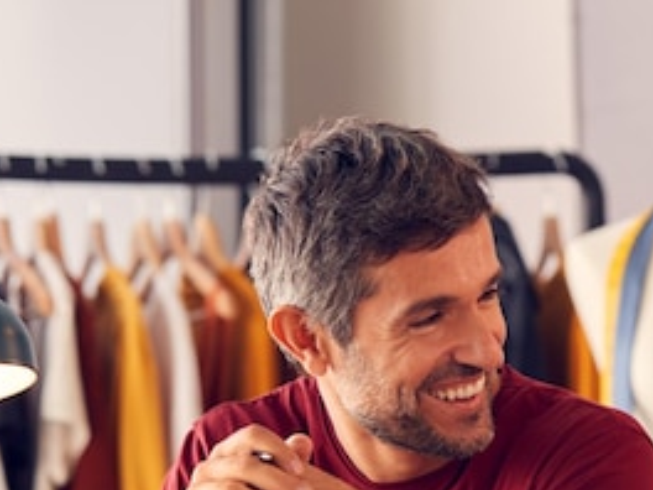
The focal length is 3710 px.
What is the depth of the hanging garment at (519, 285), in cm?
544.9
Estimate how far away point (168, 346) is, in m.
5.46
